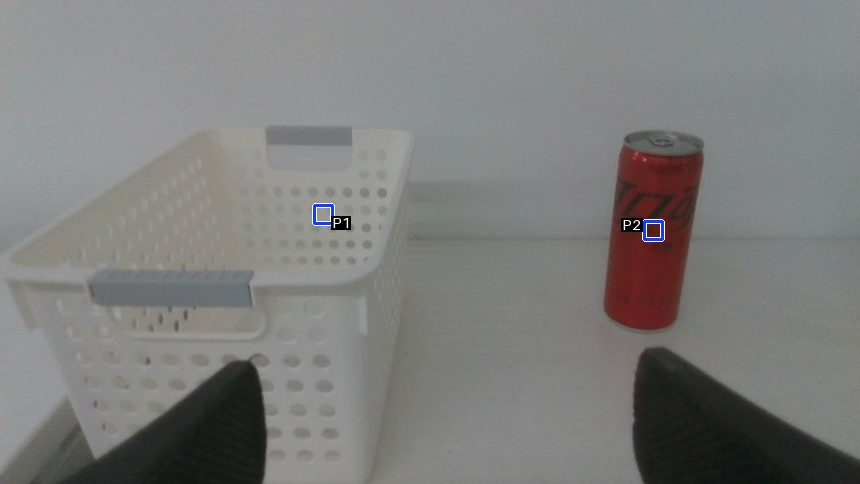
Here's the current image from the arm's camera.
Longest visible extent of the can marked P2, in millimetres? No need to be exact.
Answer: Approx. 148 mm.
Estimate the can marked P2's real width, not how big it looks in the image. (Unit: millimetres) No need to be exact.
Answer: Approx. 53 mm.
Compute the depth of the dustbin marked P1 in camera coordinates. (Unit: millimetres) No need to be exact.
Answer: Approx. 540 mm.
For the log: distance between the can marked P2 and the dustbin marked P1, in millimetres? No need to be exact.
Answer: Approx. 278 mm.
